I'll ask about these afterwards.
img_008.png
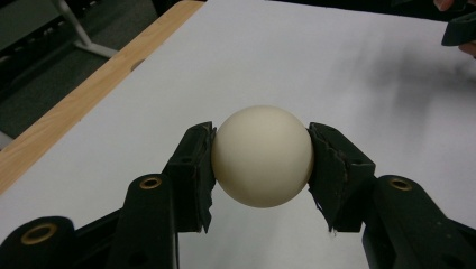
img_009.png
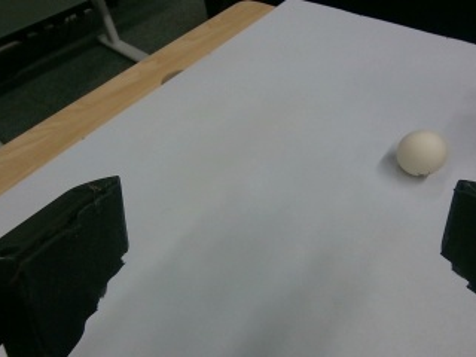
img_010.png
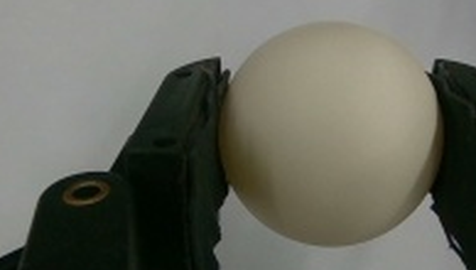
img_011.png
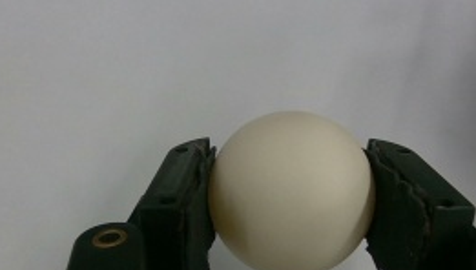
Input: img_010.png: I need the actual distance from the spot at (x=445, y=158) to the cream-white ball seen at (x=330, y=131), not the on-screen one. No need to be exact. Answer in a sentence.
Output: That's roughly 0.02 m.
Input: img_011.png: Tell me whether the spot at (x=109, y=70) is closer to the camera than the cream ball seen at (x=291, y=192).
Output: no
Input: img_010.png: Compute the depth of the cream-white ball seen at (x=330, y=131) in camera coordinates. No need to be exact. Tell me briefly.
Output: 0.07 m, roughly.
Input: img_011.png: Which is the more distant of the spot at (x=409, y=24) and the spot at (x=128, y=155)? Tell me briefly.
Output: The spot at (x=409, y=24), I'd say.
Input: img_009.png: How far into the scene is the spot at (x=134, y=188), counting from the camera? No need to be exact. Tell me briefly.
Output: Depth: 0.30 m.
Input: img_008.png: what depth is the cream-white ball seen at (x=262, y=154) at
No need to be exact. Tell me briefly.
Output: About 0.08 m from the camera.
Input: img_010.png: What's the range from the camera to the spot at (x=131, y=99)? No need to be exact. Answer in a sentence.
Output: The depth is 0.21 m.
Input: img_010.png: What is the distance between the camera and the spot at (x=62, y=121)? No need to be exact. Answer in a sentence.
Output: That's 0.21 m.
